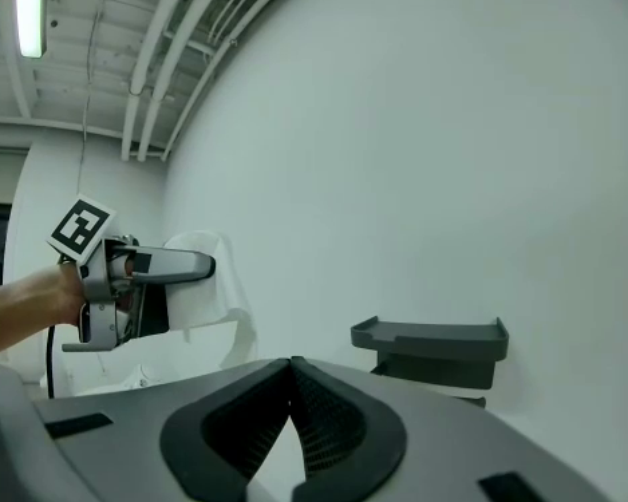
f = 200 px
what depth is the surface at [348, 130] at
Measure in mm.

The camera is 361 millimetres from the surface at [348, 130].

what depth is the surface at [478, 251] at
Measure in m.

Depth: 0.225 metres.

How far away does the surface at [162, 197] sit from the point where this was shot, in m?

Depth: 1.765 metres.

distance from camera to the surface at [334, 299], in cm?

About 36.1 centimetres.

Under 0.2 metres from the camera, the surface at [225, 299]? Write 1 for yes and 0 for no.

1

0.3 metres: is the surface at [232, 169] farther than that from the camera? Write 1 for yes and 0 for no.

1

